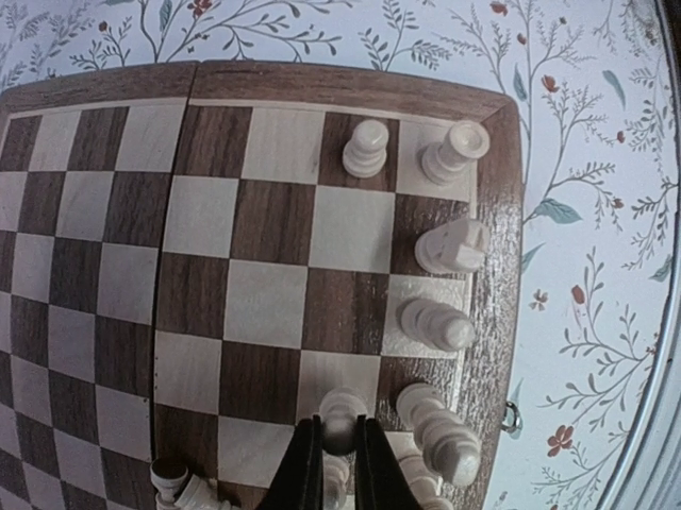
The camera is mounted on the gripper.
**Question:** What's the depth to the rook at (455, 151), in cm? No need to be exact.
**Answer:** 11

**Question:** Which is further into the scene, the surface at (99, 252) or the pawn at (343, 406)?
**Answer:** surface at (99, 252)

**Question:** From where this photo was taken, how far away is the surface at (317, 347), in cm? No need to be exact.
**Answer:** 13

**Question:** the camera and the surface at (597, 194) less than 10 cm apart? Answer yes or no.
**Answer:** No

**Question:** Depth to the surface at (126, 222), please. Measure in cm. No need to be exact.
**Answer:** 13

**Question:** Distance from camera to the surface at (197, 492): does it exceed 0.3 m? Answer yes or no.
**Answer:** No

